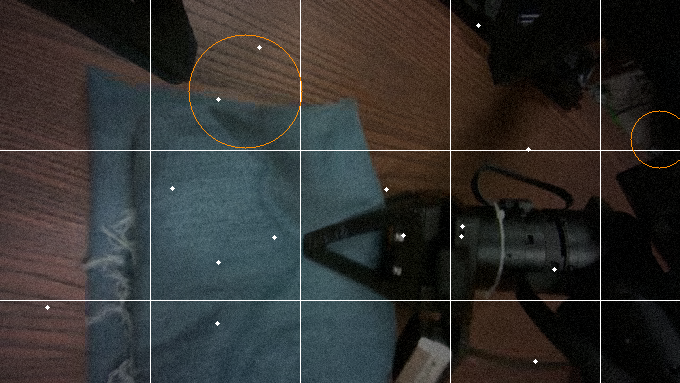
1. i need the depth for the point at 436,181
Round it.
Close to 36 centimeters.
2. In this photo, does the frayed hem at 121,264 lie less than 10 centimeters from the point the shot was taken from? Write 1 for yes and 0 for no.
0
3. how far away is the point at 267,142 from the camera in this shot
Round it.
The point at 267,142 sits about 24 centimeters away.
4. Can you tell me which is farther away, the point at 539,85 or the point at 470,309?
The point at 539,85 is further.
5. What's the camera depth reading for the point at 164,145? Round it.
20 centimeters from the camera.
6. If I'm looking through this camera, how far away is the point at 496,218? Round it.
Around 21 centimeters.
